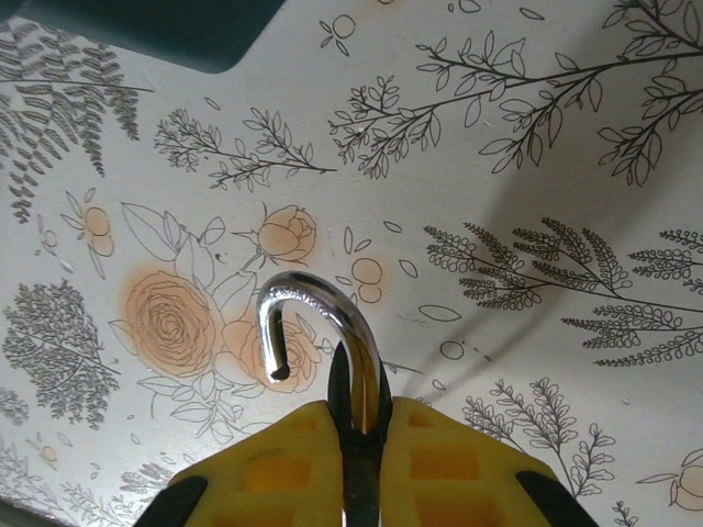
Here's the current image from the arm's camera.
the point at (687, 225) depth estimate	9.6 centimeters
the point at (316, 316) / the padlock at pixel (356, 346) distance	4.8 centimeters
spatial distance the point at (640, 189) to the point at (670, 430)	6.2 centimeters
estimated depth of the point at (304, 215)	12.4 centimeters
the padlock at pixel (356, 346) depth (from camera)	8.3 centimeters
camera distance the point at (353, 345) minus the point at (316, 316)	-4.7 centimeters
